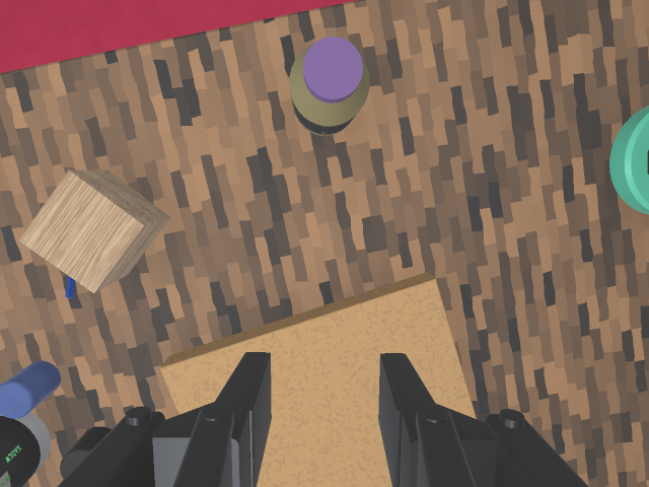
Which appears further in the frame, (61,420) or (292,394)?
(61,420)

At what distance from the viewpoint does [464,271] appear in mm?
367

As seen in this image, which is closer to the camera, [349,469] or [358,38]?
[358,38]

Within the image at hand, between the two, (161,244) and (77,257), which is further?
(161,244)

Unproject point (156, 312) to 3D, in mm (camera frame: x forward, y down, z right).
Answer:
(363, 56, -135)

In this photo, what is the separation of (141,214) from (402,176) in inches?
7.65

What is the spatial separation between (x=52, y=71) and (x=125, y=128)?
6.5 cm

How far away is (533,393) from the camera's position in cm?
38.5

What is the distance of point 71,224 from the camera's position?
293 millimetres

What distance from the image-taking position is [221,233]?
0.355 m

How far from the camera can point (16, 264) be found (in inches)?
13.91

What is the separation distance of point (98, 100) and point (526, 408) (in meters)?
0.425

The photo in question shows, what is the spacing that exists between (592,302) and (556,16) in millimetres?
228

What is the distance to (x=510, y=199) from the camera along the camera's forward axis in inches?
14.15

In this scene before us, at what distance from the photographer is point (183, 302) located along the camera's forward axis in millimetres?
363

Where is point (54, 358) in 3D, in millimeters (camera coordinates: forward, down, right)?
(366, 93, -219)

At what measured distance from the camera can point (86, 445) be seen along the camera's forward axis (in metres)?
0.348
